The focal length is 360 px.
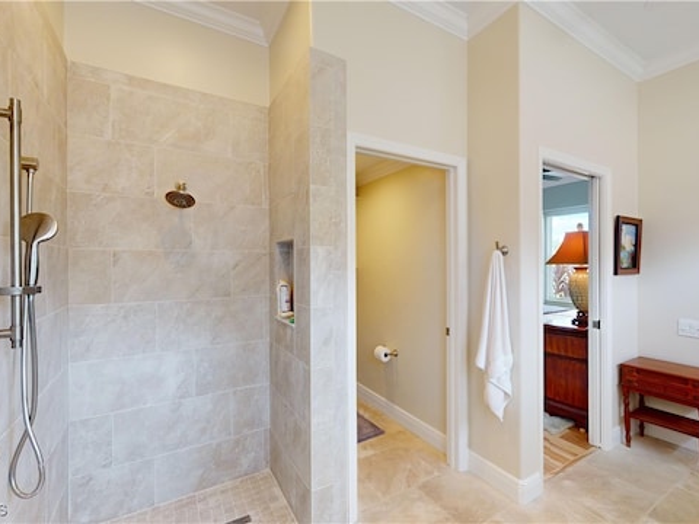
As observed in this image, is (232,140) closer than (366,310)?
Yes

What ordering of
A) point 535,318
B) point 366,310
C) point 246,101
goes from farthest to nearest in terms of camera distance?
point 366,310, point 246,101, point 535,318

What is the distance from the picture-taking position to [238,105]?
2.41 metres

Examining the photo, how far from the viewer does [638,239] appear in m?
2.60

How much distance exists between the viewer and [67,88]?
6.67ft

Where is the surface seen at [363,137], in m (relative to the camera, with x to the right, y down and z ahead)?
(0.09, -0.69, 1.99)

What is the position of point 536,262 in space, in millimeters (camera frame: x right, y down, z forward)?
(1143, 6, 2046)

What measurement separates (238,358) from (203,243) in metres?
0.77

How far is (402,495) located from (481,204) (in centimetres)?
187

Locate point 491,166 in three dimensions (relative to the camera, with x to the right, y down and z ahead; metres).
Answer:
(0.90, -0.60, 2.15)

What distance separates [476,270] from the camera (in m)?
2.27

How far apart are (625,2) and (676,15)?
42 cm

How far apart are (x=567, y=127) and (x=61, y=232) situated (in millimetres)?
2973

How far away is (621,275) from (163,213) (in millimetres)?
3228

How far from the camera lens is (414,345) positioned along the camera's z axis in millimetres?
2957

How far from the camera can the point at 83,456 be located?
2.08m

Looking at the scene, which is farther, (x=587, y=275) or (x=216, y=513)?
(x=587, y=275)

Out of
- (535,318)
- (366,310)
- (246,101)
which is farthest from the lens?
(366,310)

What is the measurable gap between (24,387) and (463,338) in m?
2.09

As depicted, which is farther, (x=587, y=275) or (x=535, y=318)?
(x=587, y=275)

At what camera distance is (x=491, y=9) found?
6.87 feet

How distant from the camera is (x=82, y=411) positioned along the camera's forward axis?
208cm

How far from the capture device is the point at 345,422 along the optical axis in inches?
76.2
